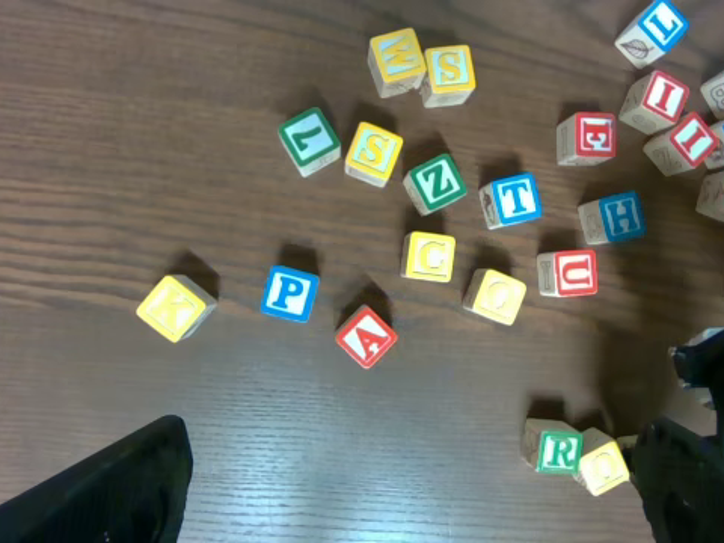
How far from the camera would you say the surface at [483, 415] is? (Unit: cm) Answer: 34.8
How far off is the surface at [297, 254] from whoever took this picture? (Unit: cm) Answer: 34.3
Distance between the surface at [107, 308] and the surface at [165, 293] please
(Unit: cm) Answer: 5.6
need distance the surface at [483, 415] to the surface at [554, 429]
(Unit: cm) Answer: 5.0
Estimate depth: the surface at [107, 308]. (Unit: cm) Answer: 33.8
